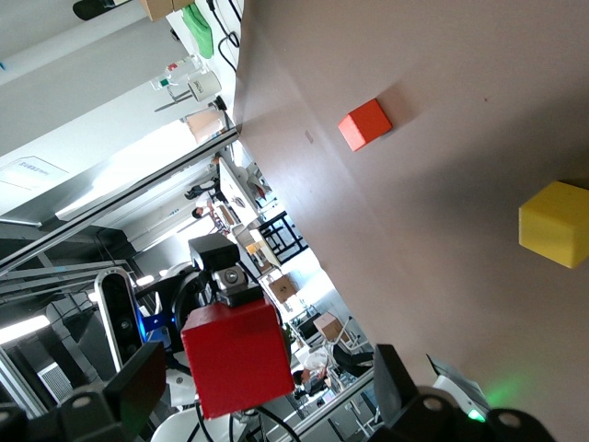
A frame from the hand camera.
Estimate the camera's range to pixel (x=48, y=144).
A: 101 inches
B: 145 inches
C: 207 inches
A
Could you work out the distance between pixel (x=212, y=389) and pixel (x=240, y=69)?
A: 35 inches
B: 22 inches
C: 14 inches
D: 8 inches
A
What's the depth to the red block seen at (x=237, y=354)?
A: 38 inches
B: 20 inches
C: 5 inches
D: 10 inches
D
is pixel (x=456, y=63) further away than 28 inches from cam
A: No
B: Yes
A
Could you estimate how far pixel (x=109, y=142) is from the camera?
A: 61 inches
B: 119 inches
B
Work out how far pixel (x=244, y=145) is from the camera's viewpoint.
A: 59 inches
B: 34 inches
C: 11 inches
D: 19 inches
A
Which one is deeper in the image, pixel (x=517, y=286) or pixel (x=212, y=389)?
A: pixel (x=212, y=389)
B: pixel (x=517, y=286)
B
